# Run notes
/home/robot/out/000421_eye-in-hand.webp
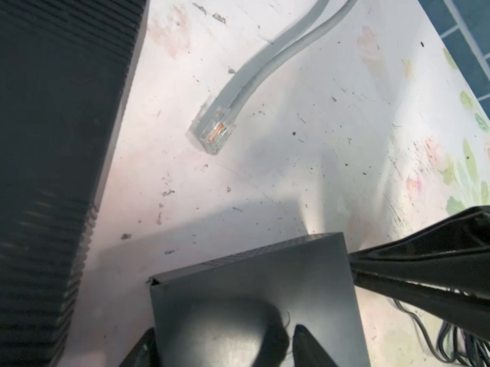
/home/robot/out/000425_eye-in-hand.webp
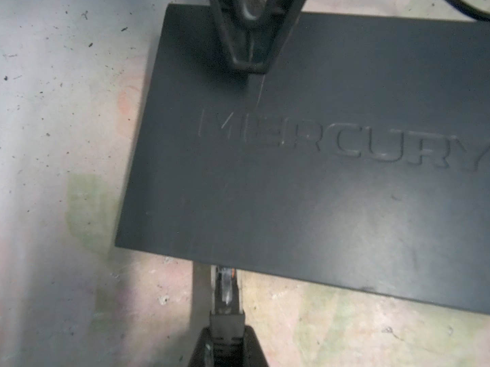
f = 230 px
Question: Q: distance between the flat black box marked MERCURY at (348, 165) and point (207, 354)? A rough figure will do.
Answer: About 9 cm

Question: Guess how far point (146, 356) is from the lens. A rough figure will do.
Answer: About 9 cm

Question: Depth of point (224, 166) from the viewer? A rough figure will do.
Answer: About 10 cm

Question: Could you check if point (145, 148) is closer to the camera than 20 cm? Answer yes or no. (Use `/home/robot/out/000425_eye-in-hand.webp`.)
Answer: Yes

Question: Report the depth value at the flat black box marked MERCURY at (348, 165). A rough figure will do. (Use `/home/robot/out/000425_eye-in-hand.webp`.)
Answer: About 10 cm

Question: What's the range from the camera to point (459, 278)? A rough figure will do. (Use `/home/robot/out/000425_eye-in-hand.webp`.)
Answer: About 9 cm

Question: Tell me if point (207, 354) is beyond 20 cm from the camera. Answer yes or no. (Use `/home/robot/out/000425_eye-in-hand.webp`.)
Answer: No

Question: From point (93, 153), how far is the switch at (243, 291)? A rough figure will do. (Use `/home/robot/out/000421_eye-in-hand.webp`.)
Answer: About 7 cm

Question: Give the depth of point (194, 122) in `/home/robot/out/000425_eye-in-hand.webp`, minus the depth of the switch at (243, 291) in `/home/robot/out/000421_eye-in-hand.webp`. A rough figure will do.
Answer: 2 cm

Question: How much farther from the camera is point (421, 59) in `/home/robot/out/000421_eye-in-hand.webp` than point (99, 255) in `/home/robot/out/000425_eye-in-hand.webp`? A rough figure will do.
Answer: 20 cm

